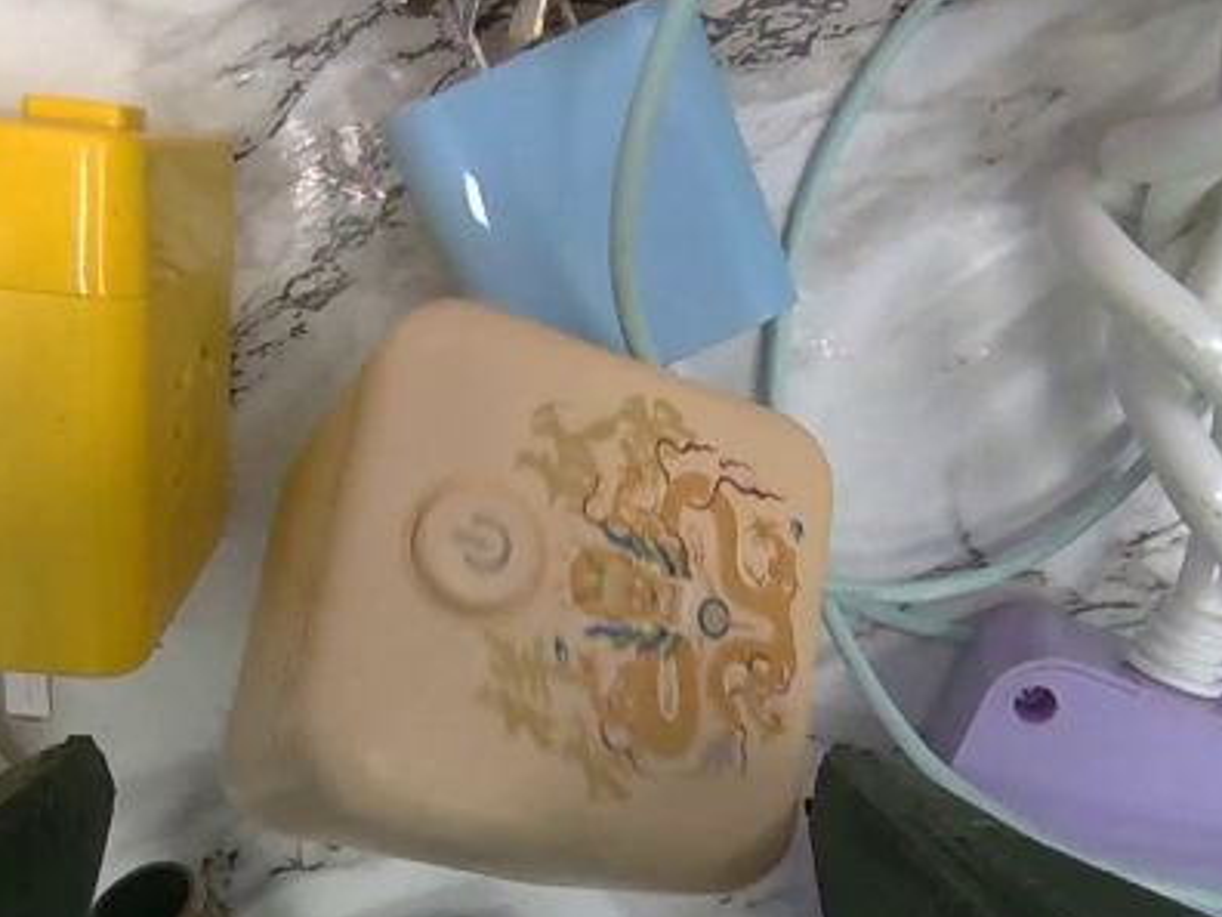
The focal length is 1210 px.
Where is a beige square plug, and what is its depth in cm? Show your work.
Position in the image: (532, 634)
Opposite edges: (493, 873), (598, 346)
Size in pixels = sqrt((598 - 493)^2 + (873 - 346)^2) = 537 px
Real size: about 5.7 cm
Depth = focal length * real size / size in pixels = 1210 * 5.7 / 537 = 12.8 cm
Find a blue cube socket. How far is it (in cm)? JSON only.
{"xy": [504, 155], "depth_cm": 14.6}
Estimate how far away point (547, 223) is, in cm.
14.9
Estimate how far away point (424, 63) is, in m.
0.168
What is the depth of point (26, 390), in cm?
12.4
